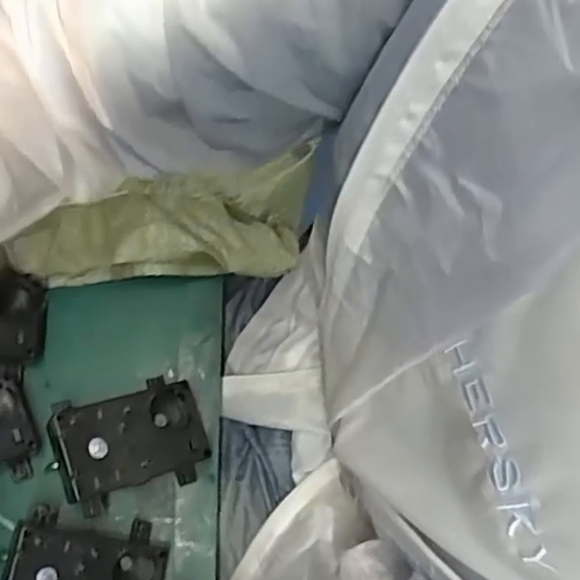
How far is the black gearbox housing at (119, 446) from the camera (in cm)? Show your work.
Endpoints: (58, 468), (203, 423)
Actual span ≈ 10.5 cm
Apparent span = √((203 − 58)² + (468 − 423)²) = 152 px
Focal length ≈ 620 px
Distance = focal length × actual span ÷ apparent span = 620 × 10.5 ÷ 152 = 42.8 cm
